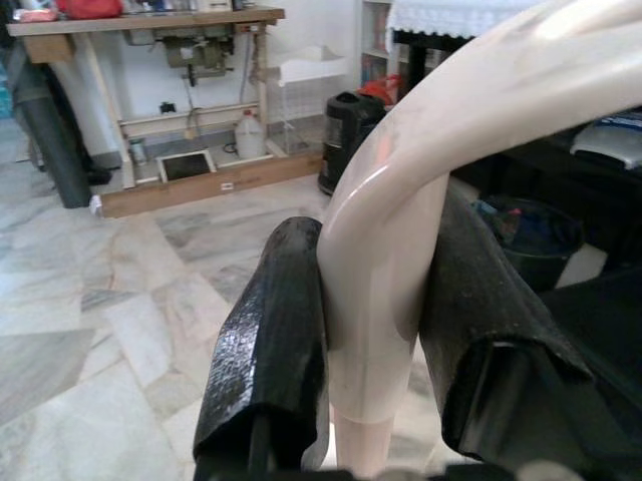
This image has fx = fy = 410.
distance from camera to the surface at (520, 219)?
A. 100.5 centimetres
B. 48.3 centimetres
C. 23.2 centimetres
A
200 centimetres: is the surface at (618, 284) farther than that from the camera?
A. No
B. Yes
A
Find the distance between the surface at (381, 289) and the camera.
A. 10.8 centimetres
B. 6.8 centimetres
B
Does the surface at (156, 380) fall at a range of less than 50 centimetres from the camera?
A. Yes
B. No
B
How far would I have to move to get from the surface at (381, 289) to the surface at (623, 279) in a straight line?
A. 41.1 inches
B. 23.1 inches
A
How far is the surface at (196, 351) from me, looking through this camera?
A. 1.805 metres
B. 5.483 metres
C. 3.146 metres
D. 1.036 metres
D
